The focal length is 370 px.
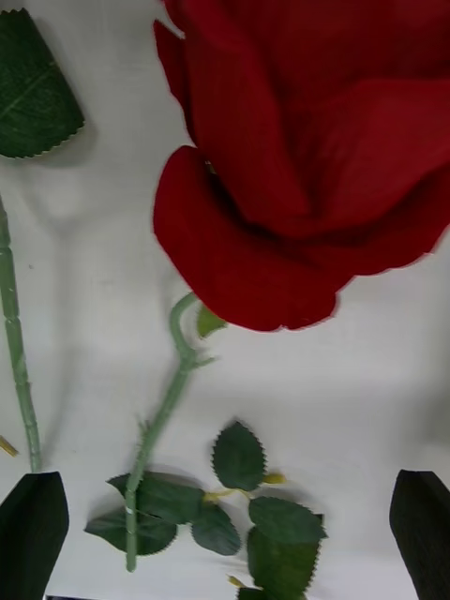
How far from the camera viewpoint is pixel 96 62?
0.359 ft

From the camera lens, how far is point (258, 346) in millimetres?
158

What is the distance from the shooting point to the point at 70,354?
0.17 m

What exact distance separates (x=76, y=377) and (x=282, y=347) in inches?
3.94

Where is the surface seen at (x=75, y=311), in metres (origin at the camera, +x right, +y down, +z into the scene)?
(-0.062, 0.004, 0.158)

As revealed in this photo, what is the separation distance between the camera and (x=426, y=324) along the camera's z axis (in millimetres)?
144

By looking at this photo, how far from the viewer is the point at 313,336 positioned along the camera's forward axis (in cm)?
15.2

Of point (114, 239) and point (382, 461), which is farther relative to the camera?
point (382, 461)

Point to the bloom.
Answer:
(310, 160)

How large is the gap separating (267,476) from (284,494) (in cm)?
1.8

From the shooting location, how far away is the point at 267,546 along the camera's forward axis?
8.32 inches

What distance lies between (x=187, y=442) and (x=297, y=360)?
0.259ft

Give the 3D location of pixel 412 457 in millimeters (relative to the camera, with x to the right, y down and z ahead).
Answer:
(97, 78, 184)

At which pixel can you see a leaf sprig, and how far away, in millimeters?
[217, 531], 228 millimeters

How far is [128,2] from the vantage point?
10.1 cm

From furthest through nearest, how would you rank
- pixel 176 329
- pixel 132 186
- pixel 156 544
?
pixel 156 544 > pixel 176 329 > pixel 132 186

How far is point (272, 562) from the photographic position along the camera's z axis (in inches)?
8.30

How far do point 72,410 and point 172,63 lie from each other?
6.49 inches

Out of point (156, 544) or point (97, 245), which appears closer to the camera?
point (97, 245)
